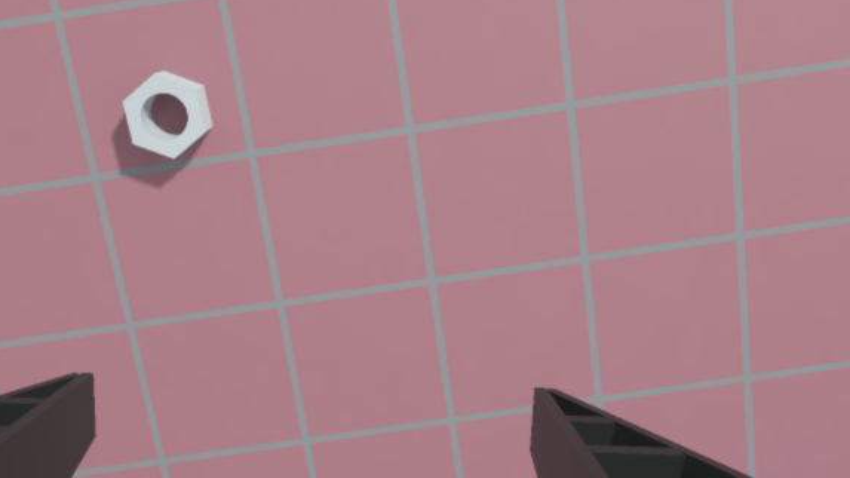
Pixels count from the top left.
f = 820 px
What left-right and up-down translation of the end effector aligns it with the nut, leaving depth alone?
51 millimeters left and 41 millimeters up
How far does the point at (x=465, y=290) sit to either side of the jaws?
35 millimeters right
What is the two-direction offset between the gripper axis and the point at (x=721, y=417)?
112 millimeters right and 48 millimeters down
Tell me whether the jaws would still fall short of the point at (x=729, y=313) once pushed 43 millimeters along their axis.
yes
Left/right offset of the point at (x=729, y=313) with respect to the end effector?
111 millimeters right
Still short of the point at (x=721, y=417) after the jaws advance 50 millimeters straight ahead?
yes
